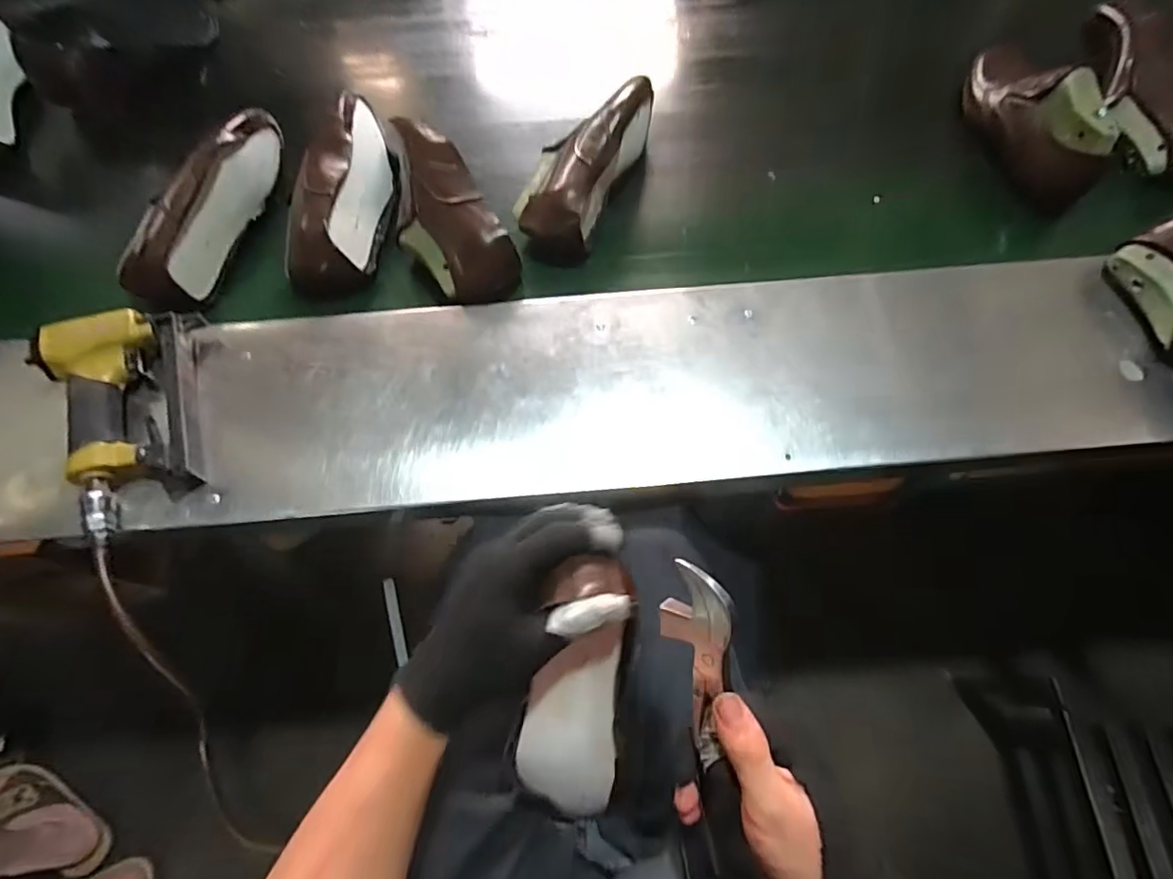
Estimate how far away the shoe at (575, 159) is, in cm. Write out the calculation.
Edge pixels: (641, 75), (539, 259)
Physical size across the view ≈ 25.4 cm
Size in the image = √((641 − 539)² + (259 − 75)²) = 210 px
Focal length ≈ 550 px
Depth = focal length × physical size / size in the image = 550 × 25.4 / 210 = 66.5 cm
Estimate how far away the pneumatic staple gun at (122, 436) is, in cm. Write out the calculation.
Edge pixels: (102, 312), (102, 545)
Physical size across the view ≈ 21.9 cm
Size in the image = 545 − 312 = 233 px
Depth = focal length × physical size / size in the image = 550 × 21.9 / 233 = 51.7 cm
